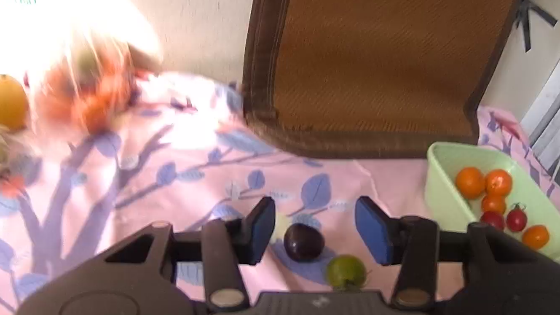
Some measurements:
width of the dark purple fruit at (304, 243) in scene = 29 mm.
nearer item, the green fruit at (346, 272) vs the pink cloth = The green fruit.
lens-to-dark purple fruit at (304, 243) distance = 207 mm.
the pink cloth at (182, 160) / the dark purple fruit at (304, 243) distance = 131 mm.
